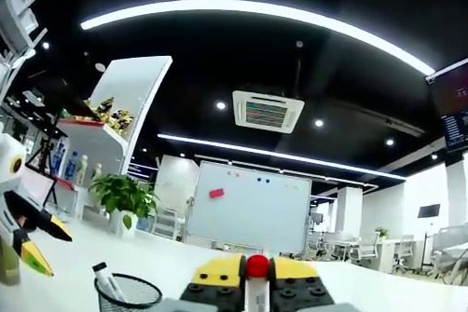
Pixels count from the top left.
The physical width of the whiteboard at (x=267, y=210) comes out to 57 centimetres.
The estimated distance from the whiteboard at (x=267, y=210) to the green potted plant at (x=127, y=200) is 97 centimetres.
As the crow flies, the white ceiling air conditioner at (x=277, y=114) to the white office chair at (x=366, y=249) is 309 centimetres.
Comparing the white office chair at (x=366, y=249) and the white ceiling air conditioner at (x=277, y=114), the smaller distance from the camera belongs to the white ceiling air conditioner.
